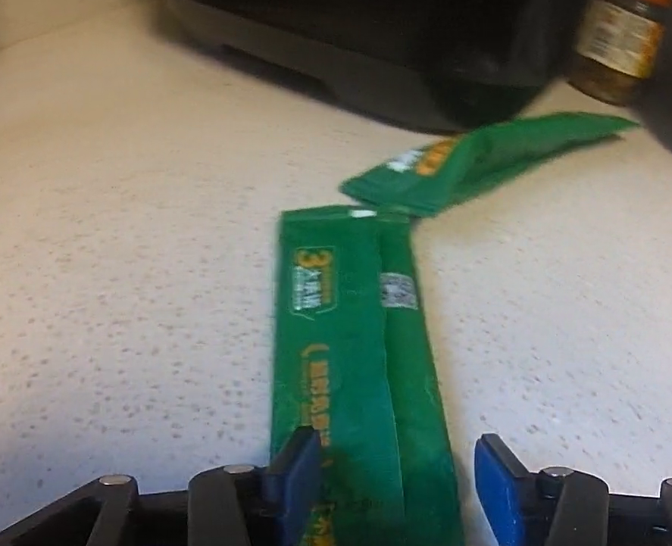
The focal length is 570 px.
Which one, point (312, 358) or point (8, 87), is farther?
point (8, 87)

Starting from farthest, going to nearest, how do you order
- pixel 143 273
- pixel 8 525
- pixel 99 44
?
pixel 99 44, pixel 143 273, pixel 8 525

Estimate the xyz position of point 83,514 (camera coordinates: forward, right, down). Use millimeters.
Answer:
(81, -43, 39)

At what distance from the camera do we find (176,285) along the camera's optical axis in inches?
8.50

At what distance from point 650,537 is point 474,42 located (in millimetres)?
279

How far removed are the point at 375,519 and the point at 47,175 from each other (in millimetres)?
234

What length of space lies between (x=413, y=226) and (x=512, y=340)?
0.075m

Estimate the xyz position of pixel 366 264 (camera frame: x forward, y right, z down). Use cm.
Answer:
(21.6, 1.2, -0.3)

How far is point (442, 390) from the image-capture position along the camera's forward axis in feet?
0.636

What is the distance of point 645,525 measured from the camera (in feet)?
0.248

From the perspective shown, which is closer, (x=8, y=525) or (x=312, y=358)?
(x=8, y=525)

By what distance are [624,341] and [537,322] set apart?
0.044m

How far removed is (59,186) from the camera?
25.6cm

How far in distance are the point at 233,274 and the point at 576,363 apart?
143mm

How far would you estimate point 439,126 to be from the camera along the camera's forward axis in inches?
13.01

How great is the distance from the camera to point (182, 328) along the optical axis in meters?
0.200

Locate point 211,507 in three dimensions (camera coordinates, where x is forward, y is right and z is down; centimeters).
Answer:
(8.3, -2.0, 3.7)

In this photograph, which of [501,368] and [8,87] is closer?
[501,368]

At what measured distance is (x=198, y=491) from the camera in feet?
0.289

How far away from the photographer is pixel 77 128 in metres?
0.298

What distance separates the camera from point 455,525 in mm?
132

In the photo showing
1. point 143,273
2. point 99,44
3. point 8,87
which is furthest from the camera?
point 99,44

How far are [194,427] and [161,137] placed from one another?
18.5cm
